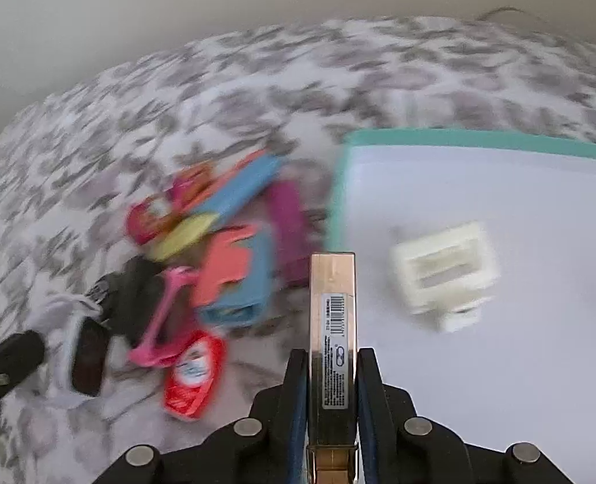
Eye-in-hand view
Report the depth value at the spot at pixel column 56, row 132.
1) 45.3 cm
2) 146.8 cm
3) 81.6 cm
1
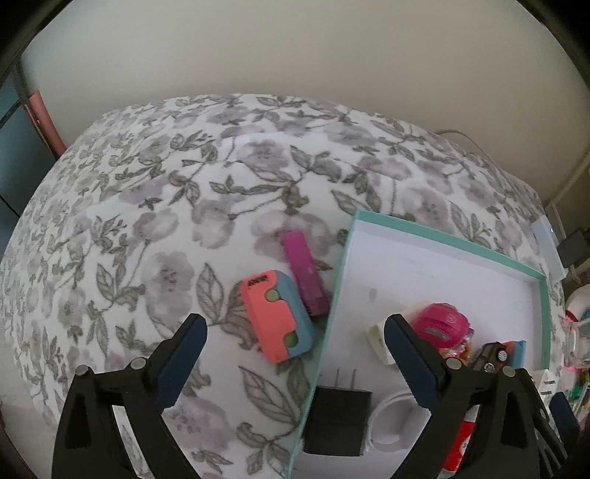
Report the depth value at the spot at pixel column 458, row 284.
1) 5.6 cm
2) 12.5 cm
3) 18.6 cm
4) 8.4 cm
3
